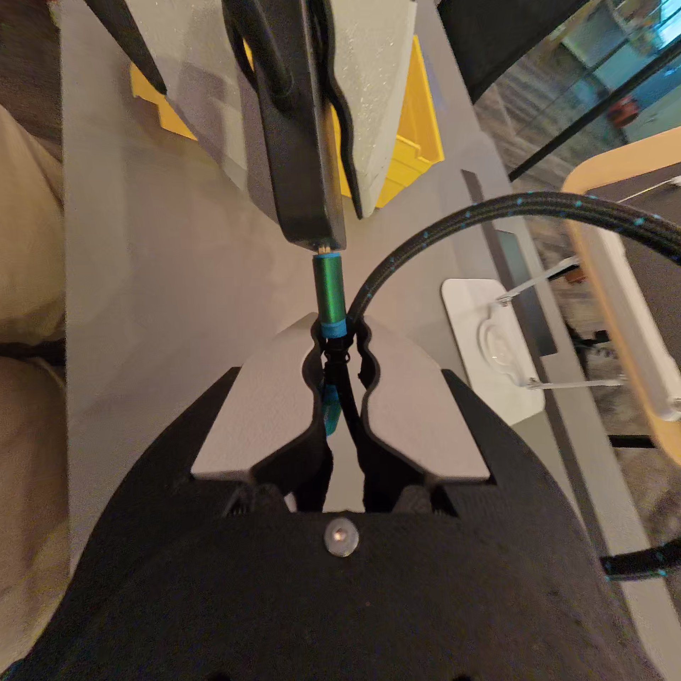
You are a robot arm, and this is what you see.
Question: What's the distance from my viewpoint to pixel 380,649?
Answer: 3.8 cm.

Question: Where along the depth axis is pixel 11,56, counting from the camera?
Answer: 87.2 cm.

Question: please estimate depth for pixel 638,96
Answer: 445.8 cm.

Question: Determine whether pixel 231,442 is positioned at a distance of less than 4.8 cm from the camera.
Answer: Nope.

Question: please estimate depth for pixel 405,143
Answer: 29.6 cm.

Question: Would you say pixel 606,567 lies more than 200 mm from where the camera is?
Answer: Nope.

